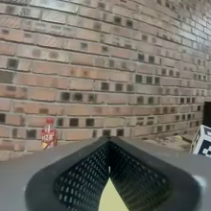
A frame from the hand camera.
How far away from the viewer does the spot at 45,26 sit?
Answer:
555 millimetres or so.
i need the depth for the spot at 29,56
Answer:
Roughly 558 millimetres from the viewpoint.
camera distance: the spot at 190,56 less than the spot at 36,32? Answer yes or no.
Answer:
no
